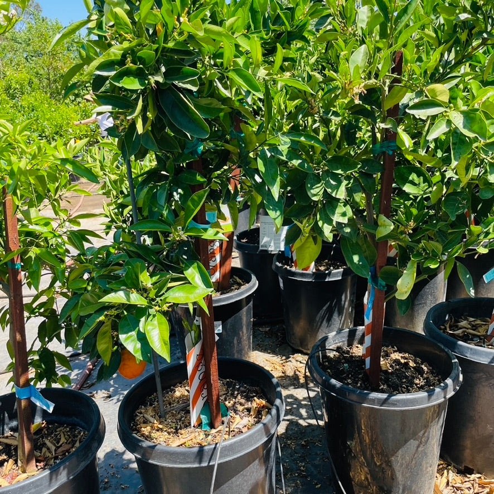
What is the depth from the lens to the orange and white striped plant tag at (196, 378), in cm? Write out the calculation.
Opposite edges: (194, 346), (200, 423)
Actual span across the view ≈ 24.2 cm
Apparent span = √((200 − 194)² + (423 − 346)²) = 77 px
Focal length ≈ 460 px
Depth = focal length × actual span / apparent span = 460 × 24.2 / 77 = 144.6 cm
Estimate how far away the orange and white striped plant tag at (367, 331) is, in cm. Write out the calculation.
Opposite edges: (370, 284), (365, 370)
Actual span across the view ≈ 31.1 cm
Apparent span = √((370 − 365)² + (370 − 284)²) = 86 px
Depth = focal length × actual span / apparent span = 460 × 31.1 / 86 = 166.3 cm
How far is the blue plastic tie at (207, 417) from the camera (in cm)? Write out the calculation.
Opposite edges: (200, 414), (229, 414)
Actual span across the view ≈ 9.3 cm
Apparent span = 229 − 200 = 29 px
Depth = focal length × actual span / apparent span = 460 × 9.3 / 29 = 147.5 cm
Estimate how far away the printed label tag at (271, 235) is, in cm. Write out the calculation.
Opposite edges: (269, 216), (269, 251)
Actual span across the view ≈ 21.5 cm
Apparent span = 251 − 216 = 35 px
Depth = focal length × actual span / apparent span = 460 × 21.5 / 35 = 282.6 cm
